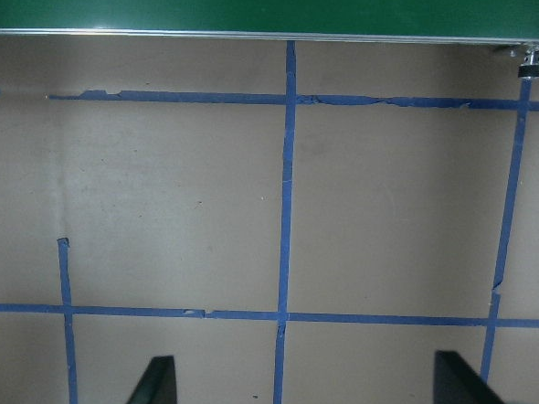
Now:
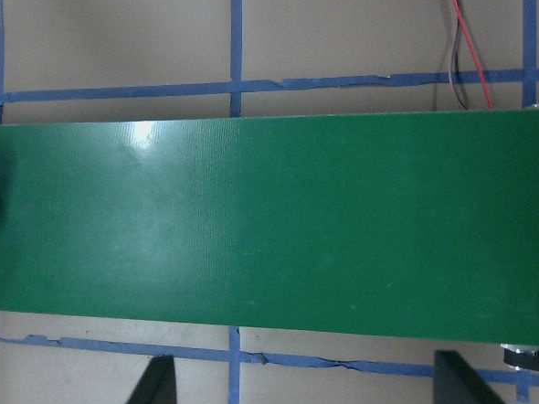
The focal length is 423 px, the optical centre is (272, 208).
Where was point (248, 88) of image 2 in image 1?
out of view
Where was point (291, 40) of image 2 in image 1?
out of view
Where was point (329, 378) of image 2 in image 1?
[372, 114]
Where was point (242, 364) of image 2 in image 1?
[297, 105]
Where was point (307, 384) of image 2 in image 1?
[353, 120]
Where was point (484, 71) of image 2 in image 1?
out of view
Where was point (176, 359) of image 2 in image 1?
[237, 105]
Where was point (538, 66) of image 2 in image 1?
out of view
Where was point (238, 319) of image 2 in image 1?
[323, 27]
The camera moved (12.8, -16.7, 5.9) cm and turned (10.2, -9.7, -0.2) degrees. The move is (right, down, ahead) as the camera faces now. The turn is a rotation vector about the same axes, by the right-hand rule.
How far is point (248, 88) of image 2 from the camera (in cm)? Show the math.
In image 1: out of view, so can't triangulate
Estimated depth ≈ 37.3 cm
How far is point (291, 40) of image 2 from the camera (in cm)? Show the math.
In image 1: out of view, so can't triangulate
Estimated depth ≈ 36.4 cm
